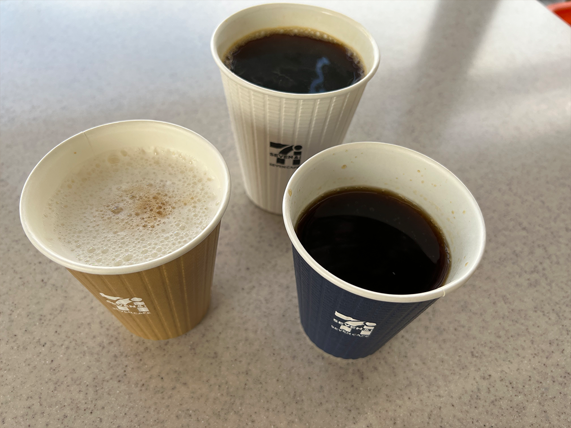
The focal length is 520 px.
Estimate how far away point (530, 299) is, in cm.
26.1
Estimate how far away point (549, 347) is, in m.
0.24
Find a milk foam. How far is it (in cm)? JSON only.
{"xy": [133, 205], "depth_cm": 21.4}
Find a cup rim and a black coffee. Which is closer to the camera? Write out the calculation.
Cup rim: pixel (132, 266), depth ≈ 17.6 cm
Black coffee: pixel (375, 241), depth ≈ 22.1 cm
Compare the depths: 17.6 < 22.1
Closer: cup rim
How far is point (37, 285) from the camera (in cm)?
25.1
